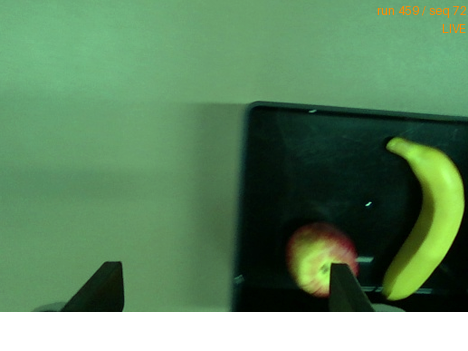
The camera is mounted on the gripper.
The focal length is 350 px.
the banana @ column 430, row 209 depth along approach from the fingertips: 220 mm
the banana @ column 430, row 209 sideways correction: 211 mm right
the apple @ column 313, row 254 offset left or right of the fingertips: 76 mm right
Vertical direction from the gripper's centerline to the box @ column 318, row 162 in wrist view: up
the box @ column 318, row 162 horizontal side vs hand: right
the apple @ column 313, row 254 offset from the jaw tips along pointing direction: 186 mm
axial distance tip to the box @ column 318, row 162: 238 mm
